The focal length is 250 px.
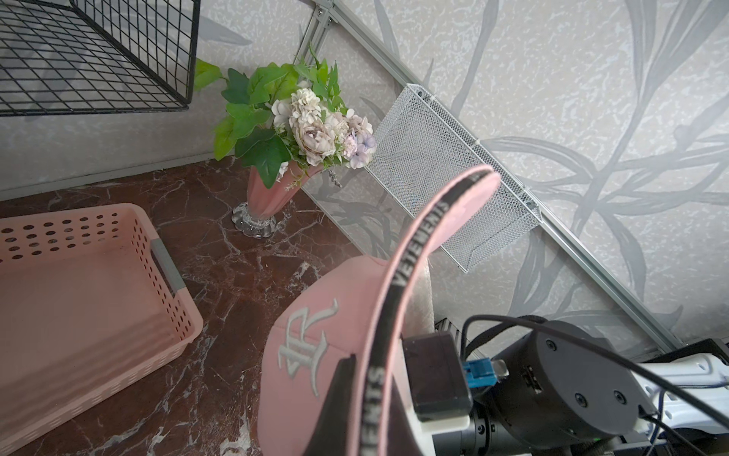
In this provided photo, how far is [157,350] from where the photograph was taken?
1.137 feet

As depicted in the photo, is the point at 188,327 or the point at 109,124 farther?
the point at 109,124

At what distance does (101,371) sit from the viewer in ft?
1.011

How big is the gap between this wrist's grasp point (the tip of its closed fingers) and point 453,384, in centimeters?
4.4

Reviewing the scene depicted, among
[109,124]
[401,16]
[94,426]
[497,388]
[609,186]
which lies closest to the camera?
[497,388]

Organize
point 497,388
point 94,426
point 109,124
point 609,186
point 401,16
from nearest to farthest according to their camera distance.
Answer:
1. point 497,388
2. point 94,426
3. point 109,124
4. point 609,186
5. point 401,16

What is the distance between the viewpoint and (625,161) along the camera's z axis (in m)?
0.474

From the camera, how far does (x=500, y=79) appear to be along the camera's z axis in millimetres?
514

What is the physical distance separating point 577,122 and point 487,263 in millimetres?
333

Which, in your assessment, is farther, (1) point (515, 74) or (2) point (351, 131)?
(1) point (515, 74)

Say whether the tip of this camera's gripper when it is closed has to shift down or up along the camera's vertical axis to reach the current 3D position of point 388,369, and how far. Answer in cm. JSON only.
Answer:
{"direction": "up", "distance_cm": 1.8}

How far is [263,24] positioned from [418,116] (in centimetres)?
36.3

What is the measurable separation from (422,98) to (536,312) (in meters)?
0.561

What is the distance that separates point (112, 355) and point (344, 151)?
1.322 feet

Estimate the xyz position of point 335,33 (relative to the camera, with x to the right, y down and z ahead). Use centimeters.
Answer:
(-6.7, -43.5, 61.5)

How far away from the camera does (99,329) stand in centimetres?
32.7

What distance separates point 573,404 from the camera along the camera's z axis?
0.133 metres

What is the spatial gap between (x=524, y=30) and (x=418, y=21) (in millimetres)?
206

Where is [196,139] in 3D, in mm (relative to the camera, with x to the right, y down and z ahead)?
(-379, -186, 582)

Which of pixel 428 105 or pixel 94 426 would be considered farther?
pixel 428 105

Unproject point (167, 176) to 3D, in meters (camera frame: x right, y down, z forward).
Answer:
(-0.396, -0.095, 0.517)

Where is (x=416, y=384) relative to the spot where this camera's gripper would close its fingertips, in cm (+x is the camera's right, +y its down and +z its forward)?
(2.3, 1.4, 1.7)

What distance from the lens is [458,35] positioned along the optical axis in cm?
51.8

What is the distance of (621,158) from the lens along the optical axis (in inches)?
18.73

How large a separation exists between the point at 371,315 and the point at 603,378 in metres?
0.170

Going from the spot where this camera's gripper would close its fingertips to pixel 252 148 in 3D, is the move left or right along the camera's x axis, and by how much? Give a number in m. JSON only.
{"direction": "left", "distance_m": 0.144}

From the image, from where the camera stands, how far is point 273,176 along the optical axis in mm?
337
